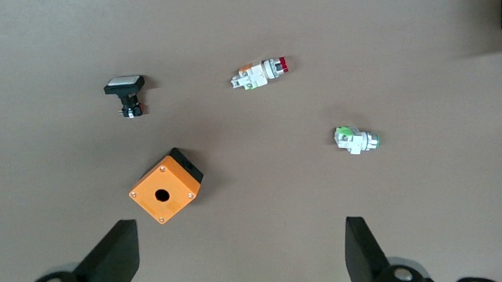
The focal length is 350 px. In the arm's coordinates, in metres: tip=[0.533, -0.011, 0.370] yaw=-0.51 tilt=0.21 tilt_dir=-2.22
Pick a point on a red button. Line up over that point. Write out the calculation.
Red button: at (261, 72)
Going straight down, the gripper lands at: (265, 65)
Gap right in the picture ≈ -0.005 m
Gap up in the picture ≈ -0.009 m
Picture right, in the arm's axes = (cos(yaw), sin(yaw)) = (cos(-0.51), sin(-0.51)) = (0.873, -0.488)
Picture up, in the arm's axes = (-sin(yaw), cos(yaw)) = (0.488, 0.873)
Move = gap right × picture right + gap up × picture up = -0.005 × (0.873, -0.488) + (-0.009) × (0.488, 0.873) = (-0.009, -0.005) m
Target = tip + move = (0.533, -0.011) + (-0.009, -0.005) = (0.524, -0.016) m
Distance to move = √((-0.009)² + (-0.005)²) = 0.010 m
Lined up before moving (within 0.02 m)? 0.010 < 0.02, so yes
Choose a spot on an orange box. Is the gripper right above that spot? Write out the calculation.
Orange box: at (165, 187)
Going straight down, the gripper lands at: (265, 65)
Gap right in the picture ≈ -0.151 m
Gap up in the picture ≈ -0.175 m
Picture right, in the arm's axes = (cos(yaw), sin(yaw)) = (cos(-0.51), sin(-0.51)) = (0.873, -0.488)
Picture up, in the arm's axes = (-sin(yaw), cos(yaw)) = (0.488, 0.873)
Move = gap right × picture right + gap up × picture up = -0.151 × (0.873, -0.488) + (-0.175) × (0.488, 0.873) = (-0.217, -0.079) m
Target = tip + move = (0.533, -0.011) + (-0.217, -0.079) = (0.316, -0.090) m
Distance to move = √((-0.217)² + (-0.079)²) = 0.231 m
Lined up (within 0.02 m)? 0.231 ≥ 0.02, so no
